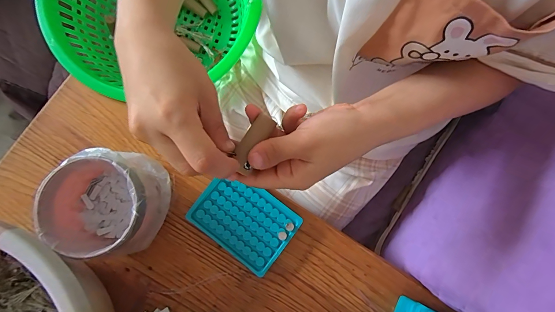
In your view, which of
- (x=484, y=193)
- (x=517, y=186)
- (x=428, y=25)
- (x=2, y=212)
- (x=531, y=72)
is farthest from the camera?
(x=2, y=212)

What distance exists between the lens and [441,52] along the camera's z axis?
232 mm

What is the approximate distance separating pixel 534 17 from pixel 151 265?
1.534ft

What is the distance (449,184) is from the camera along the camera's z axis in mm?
432

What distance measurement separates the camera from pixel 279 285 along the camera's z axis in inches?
15.54

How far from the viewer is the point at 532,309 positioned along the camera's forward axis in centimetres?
24.6

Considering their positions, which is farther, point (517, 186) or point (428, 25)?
point (517, 186)

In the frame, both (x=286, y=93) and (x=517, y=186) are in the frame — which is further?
(x=286, y=93)

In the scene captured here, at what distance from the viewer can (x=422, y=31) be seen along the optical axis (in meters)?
0.22

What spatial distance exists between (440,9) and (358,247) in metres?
0.30

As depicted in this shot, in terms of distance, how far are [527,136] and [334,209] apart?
260 millimetres

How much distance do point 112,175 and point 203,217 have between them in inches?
5.41

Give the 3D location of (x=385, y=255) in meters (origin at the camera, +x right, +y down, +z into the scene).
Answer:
(0.179, 0.164, 0.477)

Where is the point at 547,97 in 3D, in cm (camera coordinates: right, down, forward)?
(33.5, -7.2, 35.7)

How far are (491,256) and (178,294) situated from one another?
0.38 meters

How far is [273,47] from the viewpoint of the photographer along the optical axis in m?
0.39

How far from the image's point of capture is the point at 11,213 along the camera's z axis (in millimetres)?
402

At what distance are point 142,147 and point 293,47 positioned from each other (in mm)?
257

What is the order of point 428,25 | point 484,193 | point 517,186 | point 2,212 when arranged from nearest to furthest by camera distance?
point 428,25, point 517,186, point 484,193, point 2,212

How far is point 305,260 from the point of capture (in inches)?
15.78

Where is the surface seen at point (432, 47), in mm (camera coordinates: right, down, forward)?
(123, -86, 229)

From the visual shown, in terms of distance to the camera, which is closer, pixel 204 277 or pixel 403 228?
pixel 204 277

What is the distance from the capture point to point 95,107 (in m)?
0.43
